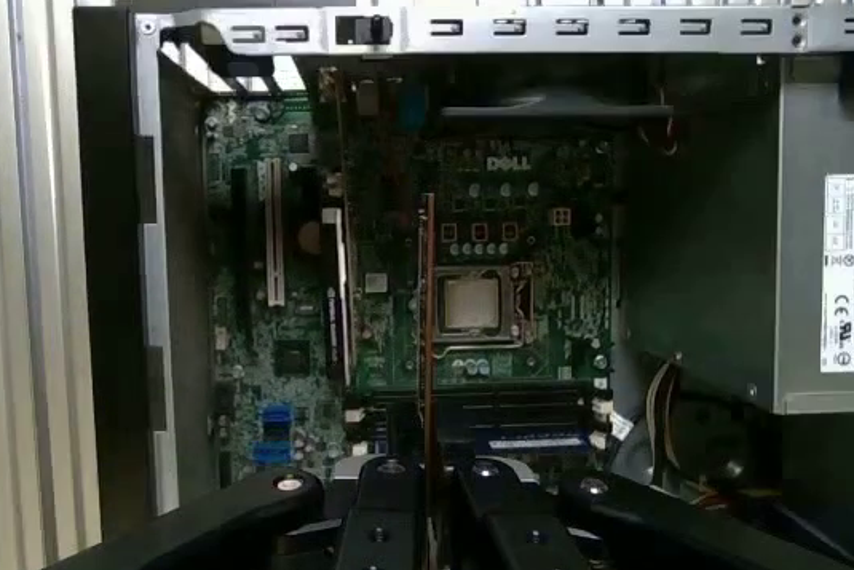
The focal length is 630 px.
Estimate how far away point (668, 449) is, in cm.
39.7
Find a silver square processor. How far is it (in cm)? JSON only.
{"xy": [471, 297], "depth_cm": 38.2}
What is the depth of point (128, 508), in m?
0.23
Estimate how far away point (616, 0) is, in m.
0.39
